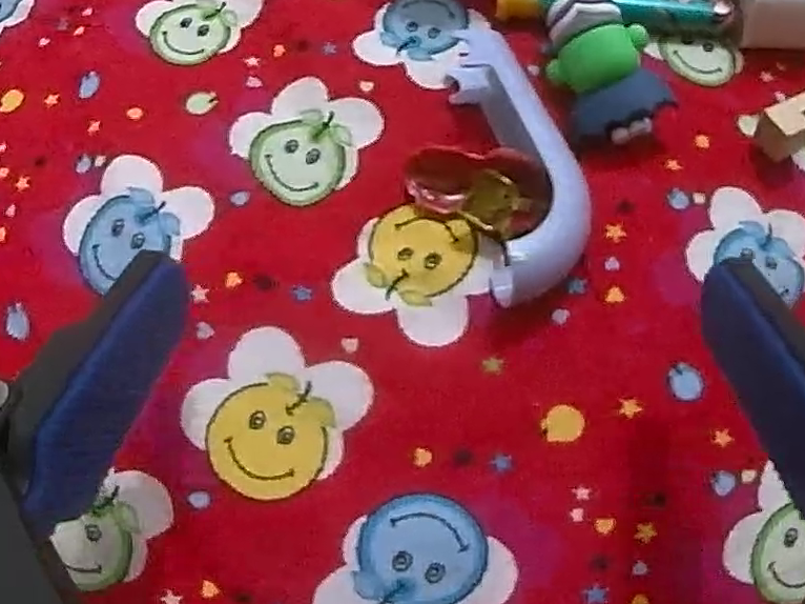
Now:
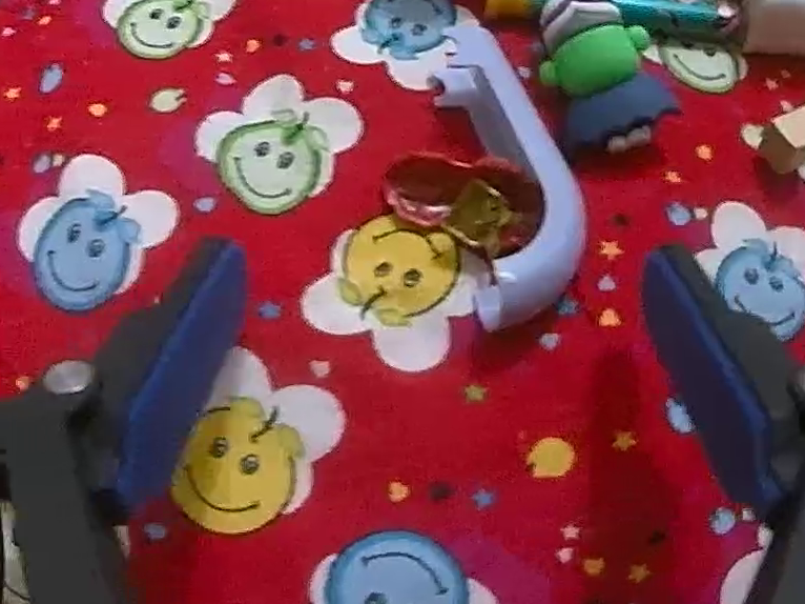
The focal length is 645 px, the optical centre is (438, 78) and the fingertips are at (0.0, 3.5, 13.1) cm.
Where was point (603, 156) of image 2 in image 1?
[607, 146]
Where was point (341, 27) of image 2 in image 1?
[361, 32]
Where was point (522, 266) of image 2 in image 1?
[533, 248]
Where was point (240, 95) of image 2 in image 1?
[268, 97]
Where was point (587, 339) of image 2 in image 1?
[595, 315]
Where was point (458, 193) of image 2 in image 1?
[473, 182]
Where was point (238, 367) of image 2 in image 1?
[272, 346]
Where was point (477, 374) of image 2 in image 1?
[494, 347]
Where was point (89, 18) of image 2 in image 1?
[122, 27]
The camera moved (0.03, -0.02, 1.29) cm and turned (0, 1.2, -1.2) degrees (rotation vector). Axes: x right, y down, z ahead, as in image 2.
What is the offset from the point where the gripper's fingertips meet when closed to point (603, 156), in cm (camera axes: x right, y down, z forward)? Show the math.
Same point in image 1: (607, 146)
Lens distortion: small
With the camera's turn undone = (607, 146) rotated by (0, -1.2, 1.2) degrees = (591, 149)
Disparity in x = 591 − 603 = -12 px
Pixels from centre = 591 − 438 = 153 px
Depth = (focal length × move right − pixels from centre × move ahead) ÷ disparity = (645 × 0.03 − 153 × 1.29) ÷ (-12) = (19.35 − 197.37) ÷ (-12) = -178.02 ÷ (-12) = 14.8 cm
Right of the camera = (x − centre x) × depth ÷ focal length = (603 − 438) × 14.8 ÷ 645 = 3.8 cm
Down from the camera = (y − centre y) × depth ÷ focal length = (156 − 78) × 14.8 ÷ 645 = 1.8 cm
From the fingertips = (right, down, depth) − fingertips = (3.8, 1.8, 14.8) − (0.0, 3.5, 13.1) = (3.8, -1.7, 1.7) cm
Between the fingers? no
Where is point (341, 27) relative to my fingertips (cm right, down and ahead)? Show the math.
Same point in image 1: (361, 32)
Lens distortion: small
With the camera's turn undone = (361, 32) rotated by (0, -1.2, 1.2) degrees = (348, 30)
Disparity in x = 348 − 341 = 7 px, too small to triangulate
Depth ≈ 17.9 cm
Right of the camera = (x − centre x) × depth ÷ focal length = (341 − 438) × 17.9 ÷ 645 = -2.7 cm
Down from the camera = (y − centre y) × depth ÷ focal length = (27 − 78) × 17.9 ÷ 645 = -1.4 cm
From the fingertips = (right, down, depth) − fingertips = (-2.7, -1.4, 17.9) − (0.0, 3.5, 13.1) = (-2.7, -4.9, 4.8) cm
Between the fingers? no
